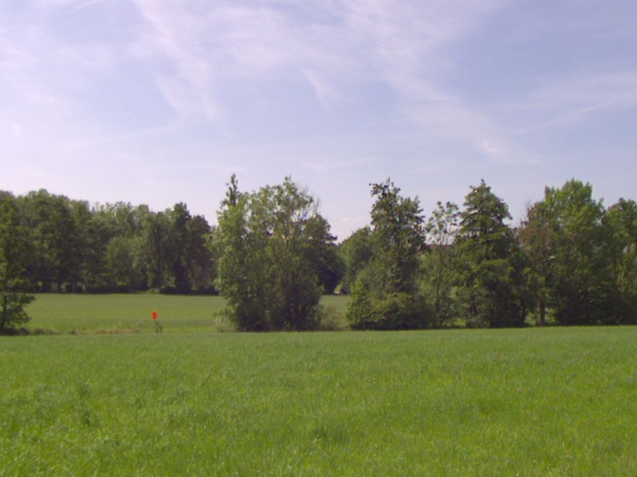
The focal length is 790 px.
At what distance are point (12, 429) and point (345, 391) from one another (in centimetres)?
528

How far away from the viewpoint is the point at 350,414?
32.6ft

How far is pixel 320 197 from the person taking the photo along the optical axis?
78.0m

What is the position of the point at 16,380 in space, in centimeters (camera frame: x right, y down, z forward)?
(-572, 257, 1451)

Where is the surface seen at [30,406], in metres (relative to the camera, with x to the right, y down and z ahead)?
(-3.91, 2.19, 10.39)

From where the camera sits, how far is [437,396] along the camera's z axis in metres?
12.6

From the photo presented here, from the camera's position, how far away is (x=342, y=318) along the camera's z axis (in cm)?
7920

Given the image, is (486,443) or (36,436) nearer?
(36,436)

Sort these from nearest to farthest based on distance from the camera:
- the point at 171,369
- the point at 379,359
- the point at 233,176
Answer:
1. the point at 171,369
2. the point at 379,359
3. the point at 233,176

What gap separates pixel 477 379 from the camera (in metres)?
15.3

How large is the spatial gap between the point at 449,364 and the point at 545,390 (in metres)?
5.38

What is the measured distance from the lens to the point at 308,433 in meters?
8.82

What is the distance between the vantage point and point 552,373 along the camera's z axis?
17.7 metres

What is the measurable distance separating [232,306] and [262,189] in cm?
1103

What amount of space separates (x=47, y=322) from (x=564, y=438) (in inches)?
2796

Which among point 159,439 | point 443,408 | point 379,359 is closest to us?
point 159,439

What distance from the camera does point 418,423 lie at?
386 inches

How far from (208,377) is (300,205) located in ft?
194

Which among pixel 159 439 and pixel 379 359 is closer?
pixel 159 439

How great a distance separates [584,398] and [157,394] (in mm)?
6882

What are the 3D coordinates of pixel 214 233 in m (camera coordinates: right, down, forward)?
(-9.12, -0.40, 68.95)

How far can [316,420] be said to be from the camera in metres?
9.02

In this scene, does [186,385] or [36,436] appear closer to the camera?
[36,436]
